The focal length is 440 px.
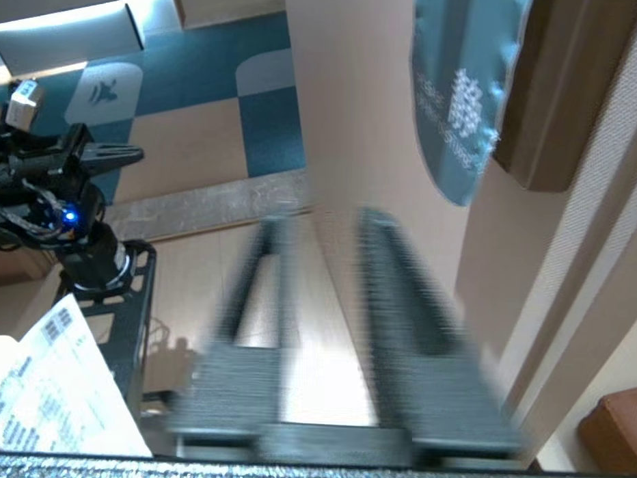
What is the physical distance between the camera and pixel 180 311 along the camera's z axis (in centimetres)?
123.9

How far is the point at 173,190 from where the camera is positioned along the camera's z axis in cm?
163.1

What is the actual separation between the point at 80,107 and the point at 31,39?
0.670m

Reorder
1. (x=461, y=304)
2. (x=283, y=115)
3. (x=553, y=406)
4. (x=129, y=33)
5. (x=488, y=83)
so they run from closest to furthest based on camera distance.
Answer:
(x=488, y=83)
(x=553, y=406)
(x=461, y=304)
(x=283, y=115)
(x=129, y=33)

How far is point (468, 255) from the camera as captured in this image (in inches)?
14.10

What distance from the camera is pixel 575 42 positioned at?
174 millimetres

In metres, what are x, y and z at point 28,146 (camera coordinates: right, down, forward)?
(-0.339, -0.108, 0.487)

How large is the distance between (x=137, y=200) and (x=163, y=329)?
62.7 cm

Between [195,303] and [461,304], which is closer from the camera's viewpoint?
[461,304]

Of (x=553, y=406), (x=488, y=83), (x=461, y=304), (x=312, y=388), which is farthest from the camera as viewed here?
(x=312, y=388)

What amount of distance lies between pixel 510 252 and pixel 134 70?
8.927 feet

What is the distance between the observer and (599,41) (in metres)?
0.172

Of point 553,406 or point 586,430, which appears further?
point 586,430

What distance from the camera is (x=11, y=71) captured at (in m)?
2.556

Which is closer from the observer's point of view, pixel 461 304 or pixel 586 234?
pixel 586 234

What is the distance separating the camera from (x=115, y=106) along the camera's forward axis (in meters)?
2.217

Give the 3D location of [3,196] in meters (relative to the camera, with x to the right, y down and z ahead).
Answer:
(-0.385, -0.052, 0.508)

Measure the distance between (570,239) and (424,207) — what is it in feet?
0.661

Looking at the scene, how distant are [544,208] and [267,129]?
1.675 meters

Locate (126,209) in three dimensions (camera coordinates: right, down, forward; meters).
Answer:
(-0.722, -0.109, 1.597)

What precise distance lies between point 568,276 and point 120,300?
1.947ft

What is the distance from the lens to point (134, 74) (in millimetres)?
2468

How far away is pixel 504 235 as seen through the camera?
0.976 feet
